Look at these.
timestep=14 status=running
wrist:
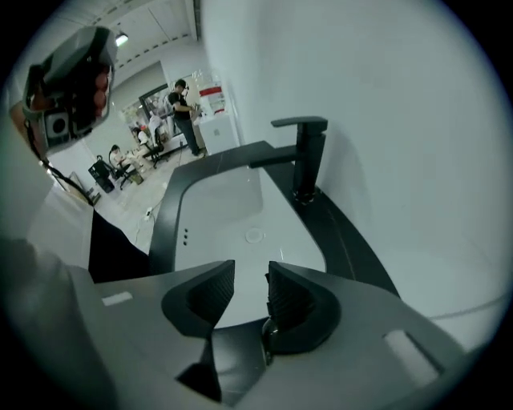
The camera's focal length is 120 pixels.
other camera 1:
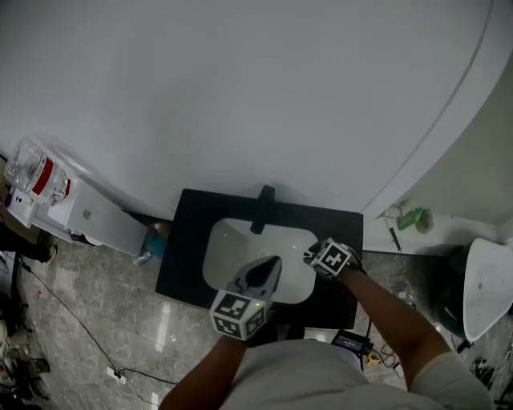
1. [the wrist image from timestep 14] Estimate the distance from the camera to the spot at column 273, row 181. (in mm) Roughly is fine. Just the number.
365
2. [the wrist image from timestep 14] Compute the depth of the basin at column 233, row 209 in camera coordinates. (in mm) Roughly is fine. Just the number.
400
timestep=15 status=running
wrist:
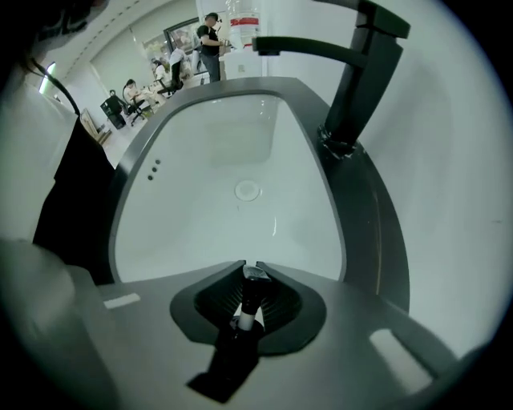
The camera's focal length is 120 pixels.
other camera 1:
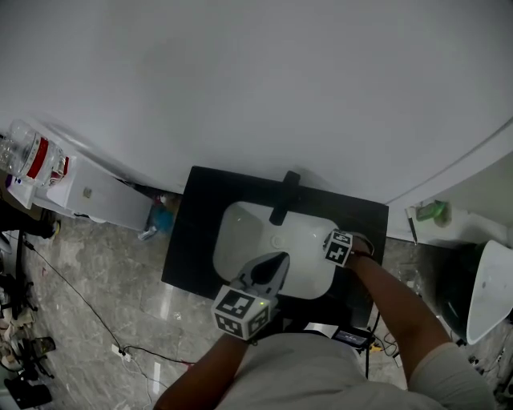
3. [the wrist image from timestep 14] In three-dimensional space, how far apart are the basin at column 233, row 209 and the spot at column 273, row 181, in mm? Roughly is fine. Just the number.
160
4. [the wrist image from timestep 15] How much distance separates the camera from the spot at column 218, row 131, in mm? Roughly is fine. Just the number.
277
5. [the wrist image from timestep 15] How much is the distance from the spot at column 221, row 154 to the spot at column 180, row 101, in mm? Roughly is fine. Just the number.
237
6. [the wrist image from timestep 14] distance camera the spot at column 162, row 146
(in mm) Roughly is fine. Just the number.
2777
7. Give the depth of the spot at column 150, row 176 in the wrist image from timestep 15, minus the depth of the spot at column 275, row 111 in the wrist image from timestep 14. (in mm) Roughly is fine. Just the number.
-176
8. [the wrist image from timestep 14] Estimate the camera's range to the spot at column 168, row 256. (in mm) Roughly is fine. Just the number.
235
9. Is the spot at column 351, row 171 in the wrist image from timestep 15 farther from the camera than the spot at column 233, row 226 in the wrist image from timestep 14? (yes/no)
no
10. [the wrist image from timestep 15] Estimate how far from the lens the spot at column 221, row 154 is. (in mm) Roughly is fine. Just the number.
290
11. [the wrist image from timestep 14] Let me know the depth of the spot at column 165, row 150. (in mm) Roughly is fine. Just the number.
2952
